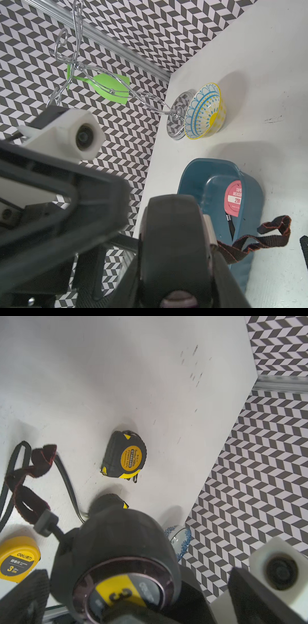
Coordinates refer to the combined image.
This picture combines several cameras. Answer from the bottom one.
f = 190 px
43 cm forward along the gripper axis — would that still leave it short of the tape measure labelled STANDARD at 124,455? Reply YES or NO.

NO.

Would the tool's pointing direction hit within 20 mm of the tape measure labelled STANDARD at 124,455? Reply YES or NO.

NO.

